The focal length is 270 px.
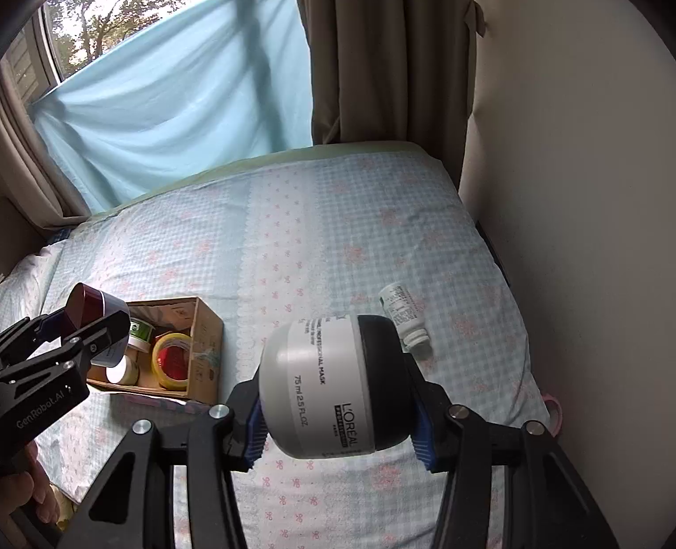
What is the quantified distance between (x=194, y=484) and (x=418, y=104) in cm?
91.7

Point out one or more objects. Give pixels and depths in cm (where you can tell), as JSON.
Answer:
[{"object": "box", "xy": [206, 342], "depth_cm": 40.3}, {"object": "black lid", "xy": [392, 383], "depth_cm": 7.5}, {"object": "wall", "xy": [579, 210]}, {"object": "yellow tape roll", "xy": [173, 360], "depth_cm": 40.7}, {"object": "white-capped bottle", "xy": [122, 371], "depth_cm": 38.8}]

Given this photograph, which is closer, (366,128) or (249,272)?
(249,272)

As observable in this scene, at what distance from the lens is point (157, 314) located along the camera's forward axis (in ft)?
1.420

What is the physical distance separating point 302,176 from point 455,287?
47.5 centimetres

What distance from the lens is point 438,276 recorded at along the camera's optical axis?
0.484 metres

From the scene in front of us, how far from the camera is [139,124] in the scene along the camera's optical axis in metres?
0.742

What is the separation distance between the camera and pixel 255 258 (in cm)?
55.5

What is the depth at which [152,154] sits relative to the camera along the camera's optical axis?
87.1 cm

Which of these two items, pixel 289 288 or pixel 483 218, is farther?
pixel 483 218

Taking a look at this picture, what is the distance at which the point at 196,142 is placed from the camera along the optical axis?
35.03 inches

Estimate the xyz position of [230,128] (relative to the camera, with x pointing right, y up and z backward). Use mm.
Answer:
(-409, 568, -875)

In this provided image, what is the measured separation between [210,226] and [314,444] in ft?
2.190

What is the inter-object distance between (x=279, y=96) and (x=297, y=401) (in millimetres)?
1021

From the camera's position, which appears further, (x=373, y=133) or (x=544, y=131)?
(x=373, y=133)

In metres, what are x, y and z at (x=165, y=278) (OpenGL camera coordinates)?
(-0.415, -0.004, -0.556)

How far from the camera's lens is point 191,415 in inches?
15.01

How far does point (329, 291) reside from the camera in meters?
0.494
